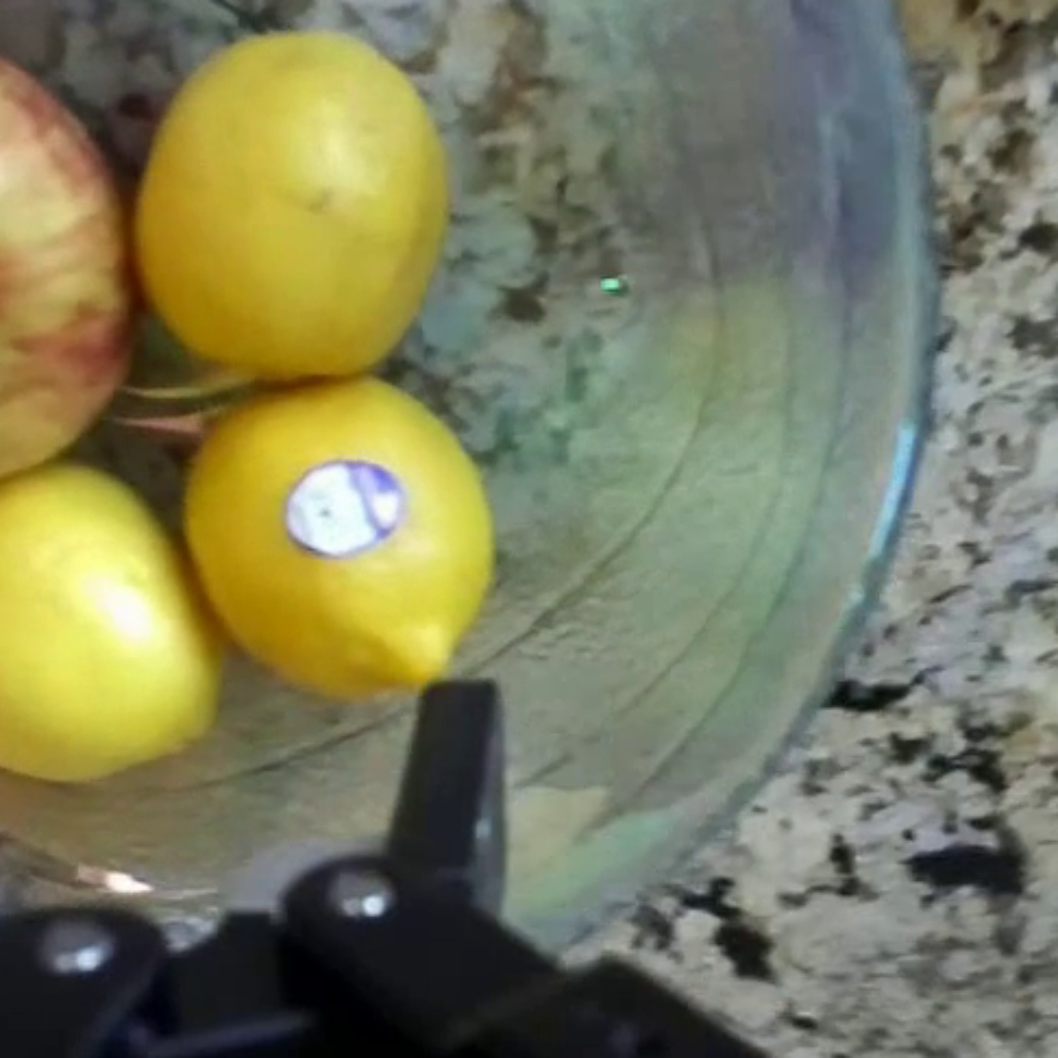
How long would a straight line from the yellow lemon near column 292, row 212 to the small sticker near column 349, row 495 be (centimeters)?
About 5.1 centimeters apart.
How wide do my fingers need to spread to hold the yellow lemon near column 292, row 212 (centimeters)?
roughly 5.4 centimeters
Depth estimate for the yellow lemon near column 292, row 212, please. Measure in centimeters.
Roughly 27.2 centimeters from the viewpoint.
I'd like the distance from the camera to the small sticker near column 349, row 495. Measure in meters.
Somewhere near 0.292 meters.
